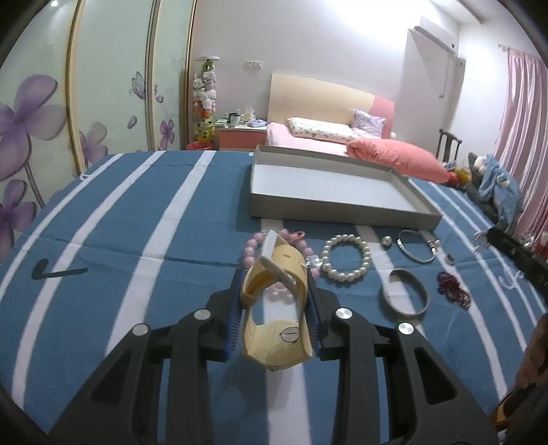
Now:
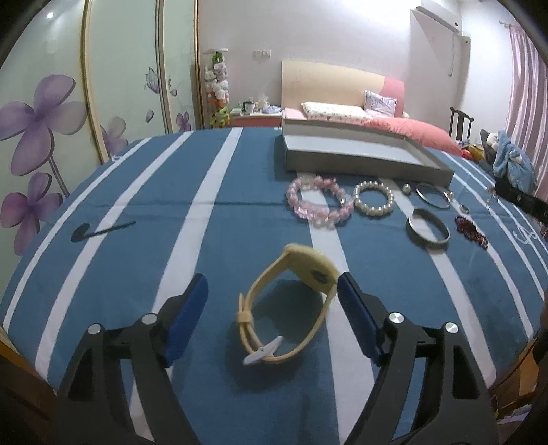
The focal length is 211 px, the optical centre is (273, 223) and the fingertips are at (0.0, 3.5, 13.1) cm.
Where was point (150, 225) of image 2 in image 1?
[99, 276]
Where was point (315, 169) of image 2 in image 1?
[283, 216]
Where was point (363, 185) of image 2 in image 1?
[336, 239]
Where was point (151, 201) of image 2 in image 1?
[104, 244]
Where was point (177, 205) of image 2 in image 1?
[127, 255]
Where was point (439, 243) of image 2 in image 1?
[416, 314]
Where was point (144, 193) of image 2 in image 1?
[99, 233]
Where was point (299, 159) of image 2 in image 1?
[264, 204]
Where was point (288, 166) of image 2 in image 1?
[252, 212]
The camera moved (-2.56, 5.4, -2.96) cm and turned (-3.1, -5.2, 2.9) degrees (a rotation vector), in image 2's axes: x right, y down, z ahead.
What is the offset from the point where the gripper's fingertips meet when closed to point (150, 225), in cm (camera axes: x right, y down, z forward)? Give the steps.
Match in image 1: (99, 276)
Lens distortion: too large to triangulate
Estimated depth ≈ 20.8 cm
Right of the camera ≈ -13.9 cm
Down from the camera ≈ 0.2 cm
Offset = (right, down, depth) - fingertips = (-13.9, 0.2, 20.8) - (0.0, 3.5, 13.1) = (-13.9, -3.3, 7.7) cm
Would the fingertips close on that exact spot? no
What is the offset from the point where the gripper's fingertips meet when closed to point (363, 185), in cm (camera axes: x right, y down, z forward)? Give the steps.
Match in image 1: (336, 239)
Lens distortion: too large to triangulate
Estimated depth ≈ 26.7 cm
Right of the camera ≈ 12.3 cm
Down from the camera ≈ -5.1 cm
Offset = (right, down, depth) - fingertips = (12.3, -5.1, 26.7) - (0.0, 3.5, 13.1) = (12.3, -8.6, 13.6) cm
Would the fingertips close on that exact spot? no
